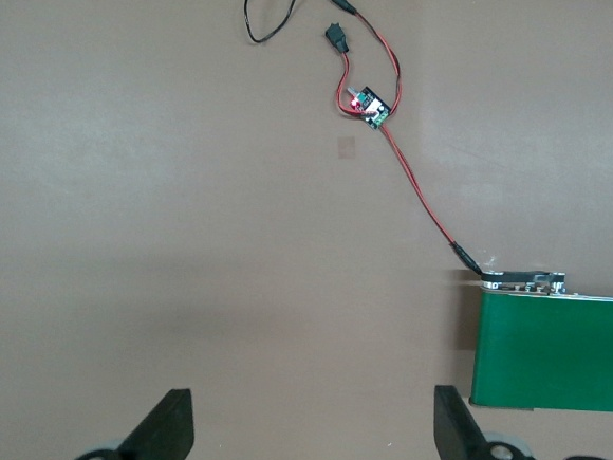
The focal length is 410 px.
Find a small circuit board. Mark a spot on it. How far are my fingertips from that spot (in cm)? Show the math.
Where the fingertips would meet: pixel (315, 396), depth ≈ 16.4 cm
Small circuit board: pixel (365, 102), depth ≈ 55.3 cm
Ahead = object depth - fingertip depth = 55.3 - 16.4 = 38.9 cm
Right of the fingertips ≈ 4.2 cm
Down from the fingertips ≈ -25.1 cm
Straight-line distance = sqrt(ahead^2 + right^2 + down^2) = sqrt(38.9^2 + 4.2^2 + (-25.1)^2) = 46.5 cm
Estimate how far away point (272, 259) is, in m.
0.578
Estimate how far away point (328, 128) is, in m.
0.563
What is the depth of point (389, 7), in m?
0.549
